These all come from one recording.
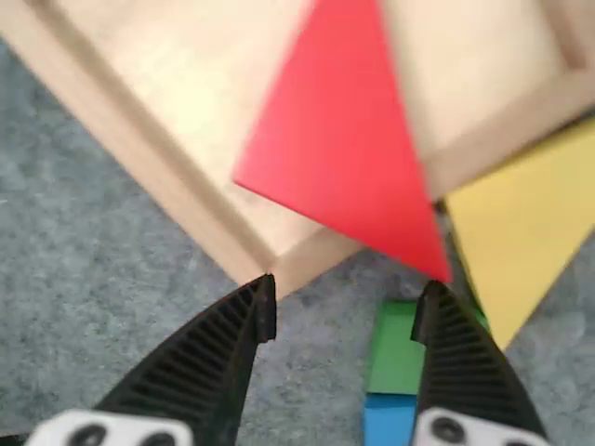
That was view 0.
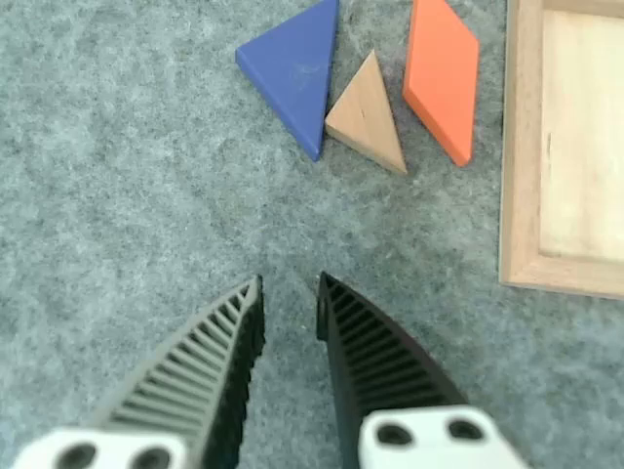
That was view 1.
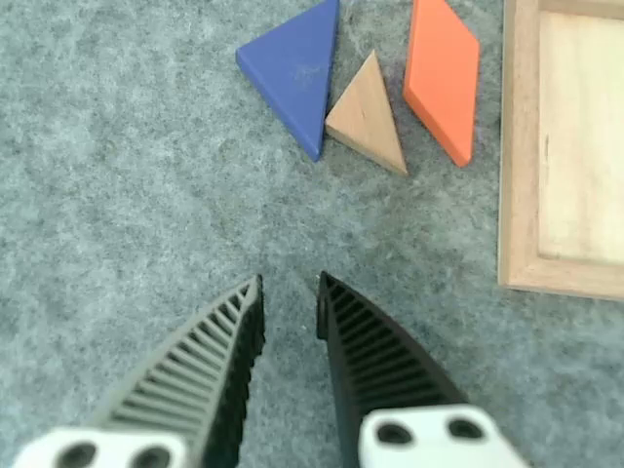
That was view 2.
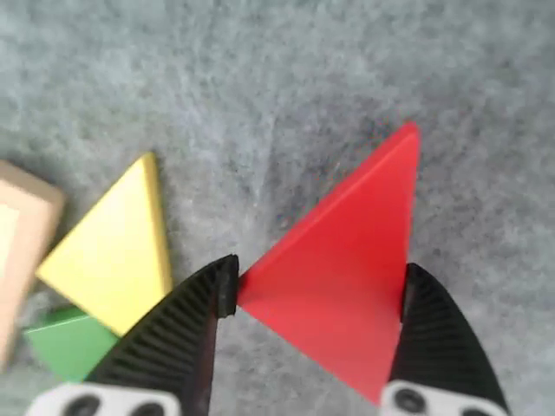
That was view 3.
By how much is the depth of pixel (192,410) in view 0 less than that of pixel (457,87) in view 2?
7.7 centimeters.

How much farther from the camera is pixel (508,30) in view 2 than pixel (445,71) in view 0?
5.3 centimeters.

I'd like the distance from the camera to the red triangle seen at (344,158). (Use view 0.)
11.0 centimeters.

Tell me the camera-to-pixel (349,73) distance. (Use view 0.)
10.3 centimeters.

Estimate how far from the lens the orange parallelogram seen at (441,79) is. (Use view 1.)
15.6 centimeters.

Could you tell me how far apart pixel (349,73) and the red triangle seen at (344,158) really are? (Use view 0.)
2.1 centimeters.

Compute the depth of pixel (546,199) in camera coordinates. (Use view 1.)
15.7 centimeters.

